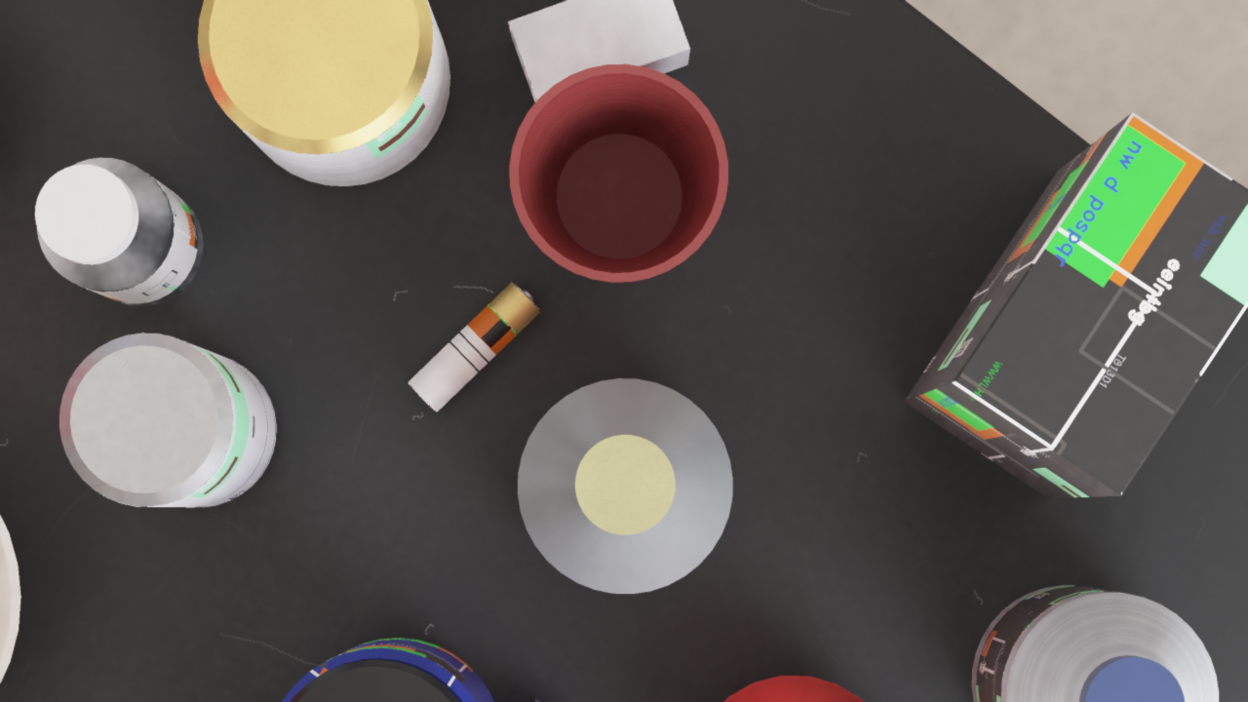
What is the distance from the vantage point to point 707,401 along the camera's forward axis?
44.49 inches

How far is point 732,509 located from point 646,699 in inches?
2.82

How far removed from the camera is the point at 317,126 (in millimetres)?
1024

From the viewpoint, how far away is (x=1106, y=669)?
97.8cm

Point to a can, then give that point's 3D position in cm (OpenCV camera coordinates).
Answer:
(166, 423), at (-13.9, 2.2, 99.6)

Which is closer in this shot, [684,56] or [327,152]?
[327,152]

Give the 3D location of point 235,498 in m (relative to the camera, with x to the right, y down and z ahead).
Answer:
(-0.134, 0.051, 1.128)

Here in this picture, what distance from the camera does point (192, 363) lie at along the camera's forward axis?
3.270 ft

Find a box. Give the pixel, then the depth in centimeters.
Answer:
(1096, 316), 96.3 centimeters

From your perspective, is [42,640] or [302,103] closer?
[302,103]

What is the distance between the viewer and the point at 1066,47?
1928mm

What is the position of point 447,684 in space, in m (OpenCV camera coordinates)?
(-0.056, 0.105, 1.027)

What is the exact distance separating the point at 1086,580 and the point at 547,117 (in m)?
0.25

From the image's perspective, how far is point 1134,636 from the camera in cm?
100.5

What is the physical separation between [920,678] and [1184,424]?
0.13 m

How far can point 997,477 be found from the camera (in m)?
1.13

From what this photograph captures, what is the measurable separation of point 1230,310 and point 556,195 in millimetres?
264

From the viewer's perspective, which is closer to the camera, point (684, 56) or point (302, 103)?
point (302, 103)

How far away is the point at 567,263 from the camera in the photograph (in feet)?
3.44
